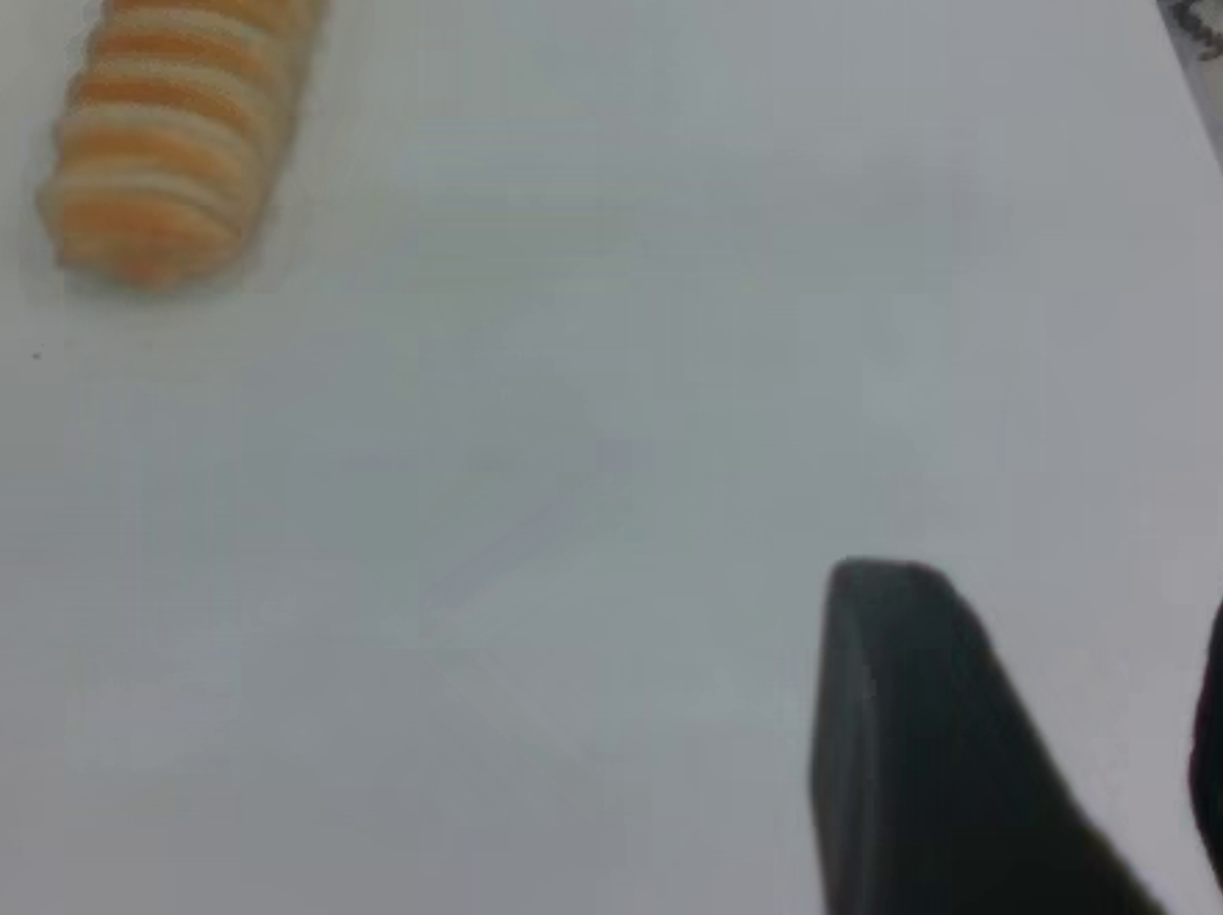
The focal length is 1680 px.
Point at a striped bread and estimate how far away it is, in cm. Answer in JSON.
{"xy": [181, 98], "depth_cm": 47.3}
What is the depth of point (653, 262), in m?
0.497
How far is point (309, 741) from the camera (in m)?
0.423
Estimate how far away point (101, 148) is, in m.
0.469
